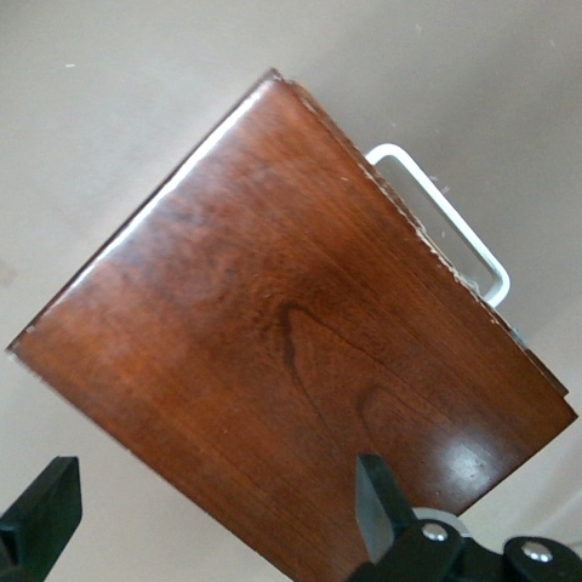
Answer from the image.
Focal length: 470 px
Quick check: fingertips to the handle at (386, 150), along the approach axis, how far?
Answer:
0.209 m
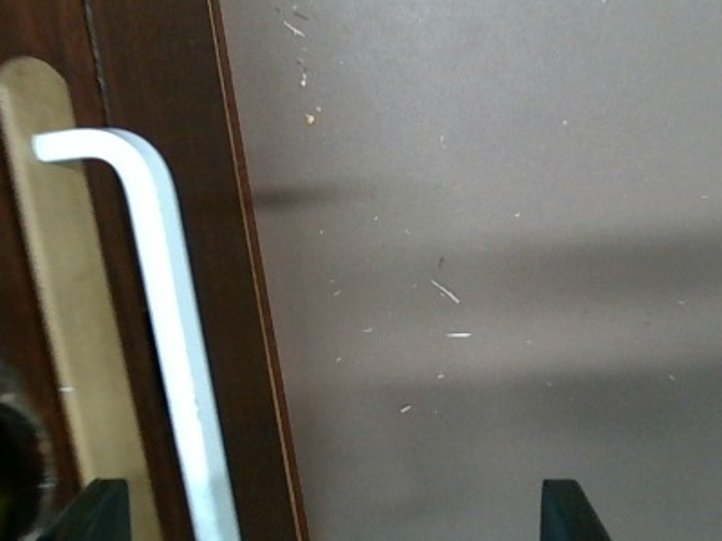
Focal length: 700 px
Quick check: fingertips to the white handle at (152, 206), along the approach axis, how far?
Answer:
0.021 m
